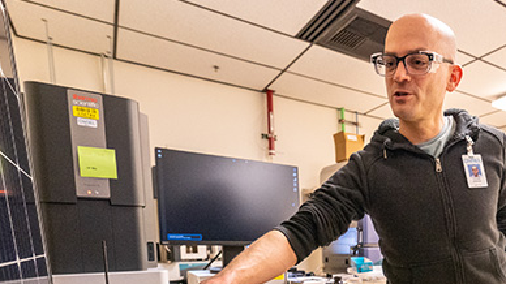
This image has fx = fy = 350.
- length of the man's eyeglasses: 19.0 cm
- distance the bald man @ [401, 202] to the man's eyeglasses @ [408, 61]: 33.8 cm
